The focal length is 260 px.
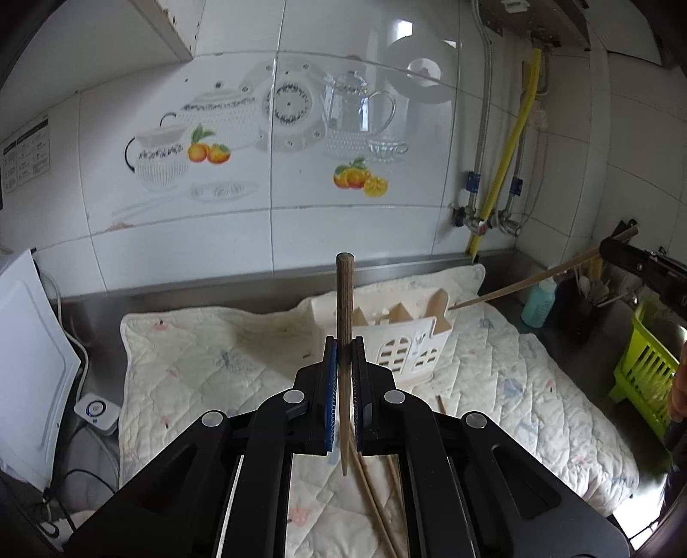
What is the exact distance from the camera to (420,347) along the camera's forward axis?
33.6cm

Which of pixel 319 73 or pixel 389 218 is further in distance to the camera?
pixel 389 218

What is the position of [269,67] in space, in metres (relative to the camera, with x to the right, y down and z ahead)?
(-0.110, -0.299, 0.277)

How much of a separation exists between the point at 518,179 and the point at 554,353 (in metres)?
0.406

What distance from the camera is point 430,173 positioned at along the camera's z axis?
456mm

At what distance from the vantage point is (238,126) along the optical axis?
310mm

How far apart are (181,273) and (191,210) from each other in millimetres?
112

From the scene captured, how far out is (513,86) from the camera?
15.95 inches

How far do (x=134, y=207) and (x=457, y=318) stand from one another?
0.653 metres

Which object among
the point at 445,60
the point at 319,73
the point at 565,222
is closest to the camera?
the point at 319,73

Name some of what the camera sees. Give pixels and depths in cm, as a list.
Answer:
- holder [399,338]: 31.2 cm

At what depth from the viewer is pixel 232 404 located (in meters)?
0.320

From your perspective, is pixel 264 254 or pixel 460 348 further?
pixel 460 348

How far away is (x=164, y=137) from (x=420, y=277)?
1.710 feet

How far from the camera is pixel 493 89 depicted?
0.397 meters

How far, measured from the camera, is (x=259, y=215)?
390 mm

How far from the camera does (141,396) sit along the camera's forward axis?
0.289 meters

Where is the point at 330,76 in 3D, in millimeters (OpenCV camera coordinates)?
(-23, -302, 313)
